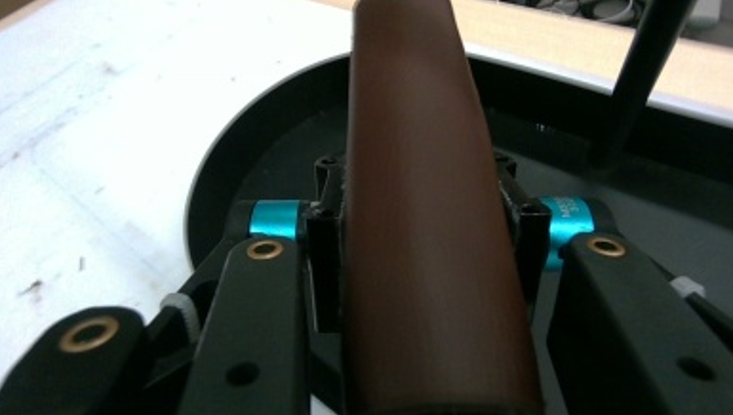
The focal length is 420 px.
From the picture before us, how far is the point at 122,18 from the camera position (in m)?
0.353

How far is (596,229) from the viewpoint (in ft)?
0.284

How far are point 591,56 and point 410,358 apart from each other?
216 mm

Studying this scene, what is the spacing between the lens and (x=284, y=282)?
6.7 centimetres

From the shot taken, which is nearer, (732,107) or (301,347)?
(301,347)

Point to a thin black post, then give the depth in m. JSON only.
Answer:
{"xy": [644, 65], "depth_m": 0.131}

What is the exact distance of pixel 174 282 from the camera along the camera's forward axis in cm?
18.5

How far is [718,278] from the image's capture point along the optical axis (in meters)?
0.136

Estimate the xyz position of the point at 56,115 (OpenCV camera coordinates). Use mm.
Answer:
(-210, -62, 284)

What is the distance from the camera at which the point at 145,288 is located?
7.33 inches

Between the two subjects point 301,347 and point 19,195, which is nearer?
point 301,347

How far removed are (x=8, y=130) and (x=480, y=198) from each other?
338 mm

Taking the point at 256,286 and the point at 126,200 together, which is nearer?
the point at 256,286

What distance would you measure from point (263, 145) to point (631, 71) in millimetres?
162

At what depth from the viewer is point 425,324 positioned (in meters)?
0.065

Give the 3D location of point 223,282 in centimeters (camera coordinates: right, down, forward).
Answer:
(-2.3, 1.2, 6.8)

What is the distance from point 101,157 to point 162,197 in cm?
6.4

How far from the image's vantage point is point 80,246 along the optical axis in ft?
0.685
